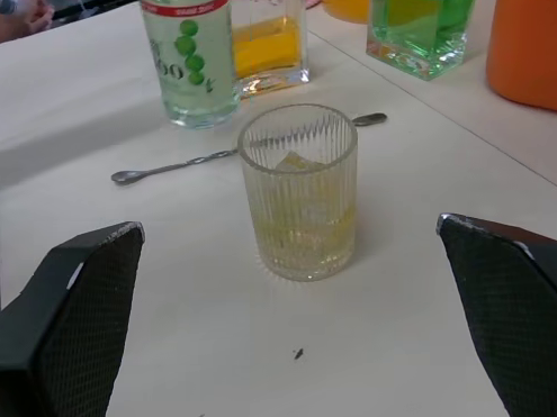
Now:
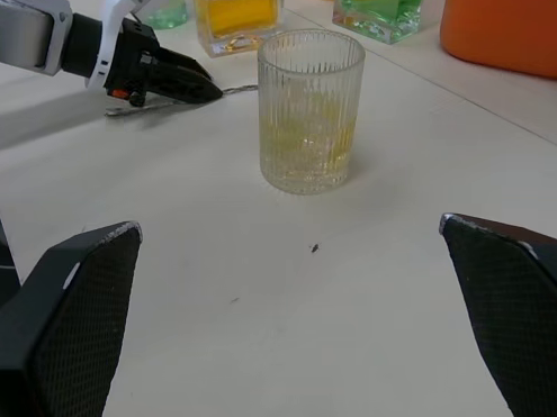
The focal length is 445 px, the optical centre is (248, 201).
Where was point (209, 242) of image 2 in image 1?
[193, 336]
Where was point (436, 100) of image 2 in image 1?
[470, 155]
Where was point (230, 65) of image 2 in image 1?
[250, 112]
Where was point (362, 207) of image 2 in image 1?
[363, 299]
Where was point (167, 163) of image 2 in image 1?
[166, 234]
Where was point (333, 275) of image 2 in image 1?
[316, 390]
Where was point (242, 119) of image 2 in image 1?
hidden
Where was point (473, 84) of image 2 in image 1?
[518, 133]
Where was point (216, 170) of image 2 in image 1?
[214, 244]
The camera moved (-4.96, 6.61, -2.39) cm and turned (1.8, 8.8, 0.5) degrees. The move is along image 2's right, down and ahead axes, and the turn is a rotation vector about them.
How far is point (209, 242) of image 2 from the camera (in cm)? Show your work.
Same point in image 1: (193, 336)
Lens distortion: small
Without the rotation = (193, 336) rotated by (-1.8, -8.8, -0.5) degrees = (122, 357)
Shift in y = 357 - 242 = 115 px
Pixels from centre = 357 - 201 = 156 px
Depth = (focal length · move down - pixels from centre · move ahead) / shift = (445 · 6.61 - 156 · (-2.39)) / 115 = (2941.45 - (-372.84)) / 115 = 3314.29 / 115 = 28.8 cm
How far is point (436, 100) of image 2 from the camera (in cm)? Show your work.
Same point in image 1: (470, 155)
Lens distortion: small
Without the rotation = (470, 155) rotated by (-1.8, -8.8, -0.5) degrees = (389, 170)
Shift in y = 170 - 100 = 70 px
Pixels from centre = 170 - 201 = -31 px
Depth = (focal length · move down - pixels from centre · move ahead) / shift = (445 · 6.61 - (-31) · (-2.39)) / 70 = (2941.45 - 74.09) / 70 = 2867.36 / 70 = 41.0 cm
